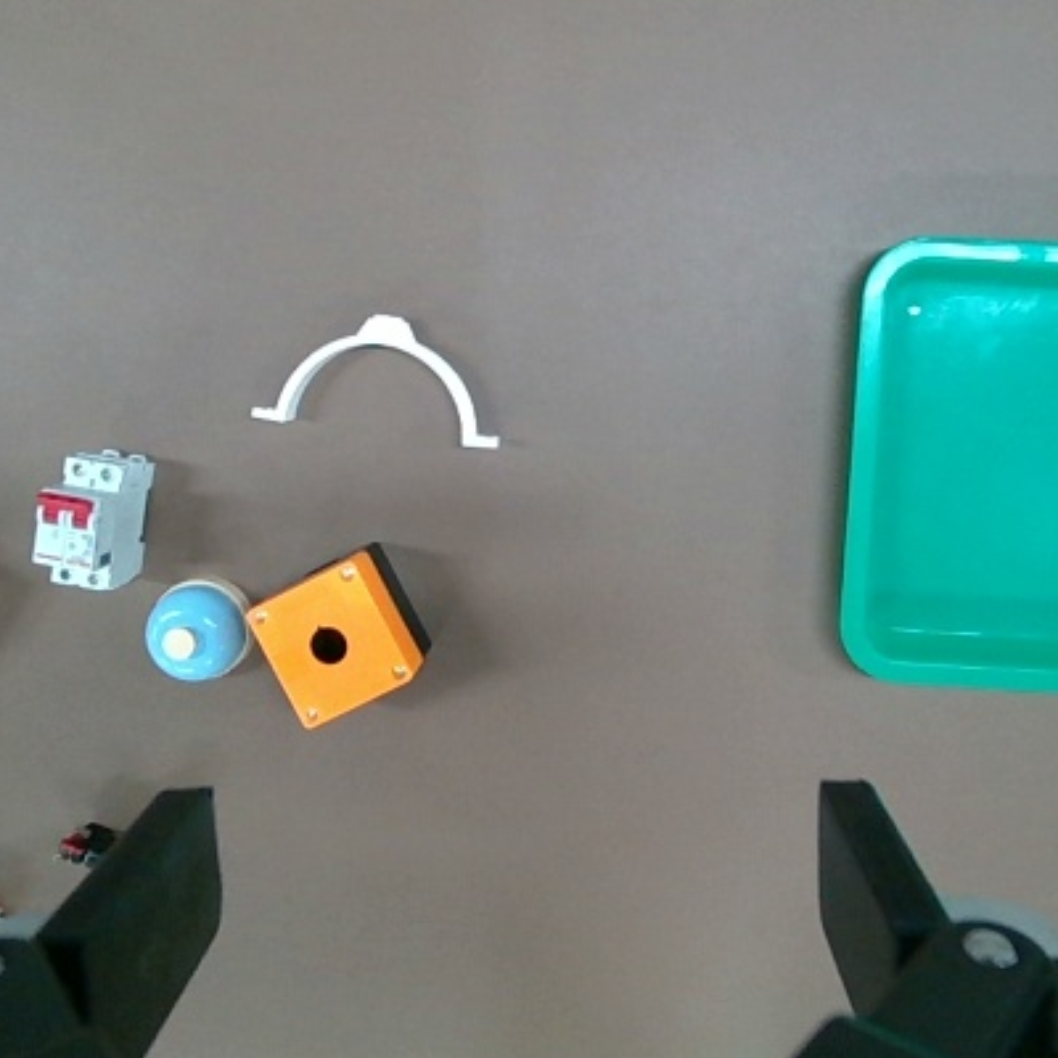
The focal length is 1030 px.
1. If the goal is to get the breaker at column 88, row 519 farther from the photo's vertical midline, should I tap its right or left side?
Right
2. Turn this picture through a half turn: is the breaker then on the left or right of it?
Right
